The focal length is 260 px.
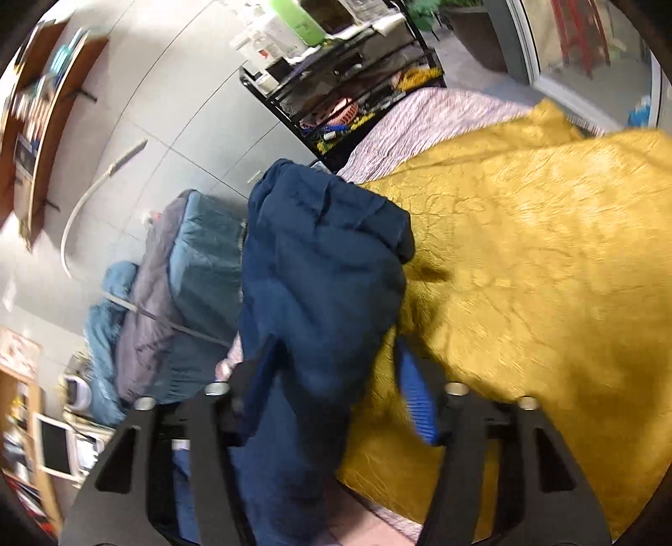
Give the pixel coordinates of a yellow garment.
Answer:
(546, 273)

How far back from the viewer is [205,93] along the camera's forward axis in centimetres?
73.4

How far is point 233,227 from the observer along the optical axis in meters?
0.95

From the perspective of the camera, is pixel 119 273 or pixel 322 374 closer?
pixel 322 374

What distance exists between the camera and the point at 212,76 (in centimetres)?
69.0

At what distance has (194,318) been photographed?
693 millimetres

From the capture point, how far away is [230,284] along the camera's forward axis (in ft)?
2.62

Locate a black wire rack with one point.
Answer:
[336, 84]

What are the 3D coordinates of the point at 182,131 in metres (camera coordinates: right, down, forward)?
(-0.632, -0.575, 0.821)

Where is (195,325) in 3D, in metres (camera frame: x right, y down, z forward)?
(-0.430, 0.169, 0.700)

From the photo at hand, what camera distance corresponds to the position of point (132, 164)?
815 mm

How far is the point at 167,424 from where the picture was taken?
0.06 meters

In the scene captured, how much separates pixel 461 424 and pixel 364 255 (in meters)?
0.07

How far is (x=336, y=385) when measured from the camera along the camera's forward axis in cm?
9.9

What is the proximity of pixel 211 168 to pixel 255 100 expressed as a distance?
37.2 cm

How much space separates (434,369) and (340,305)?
4.3 cm

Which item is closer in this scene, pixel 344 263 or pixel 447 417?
pixel 447 417

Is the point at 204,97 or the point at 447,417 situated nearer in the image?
the point at 447,417

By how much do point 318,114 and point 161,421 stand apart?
1.754 feet
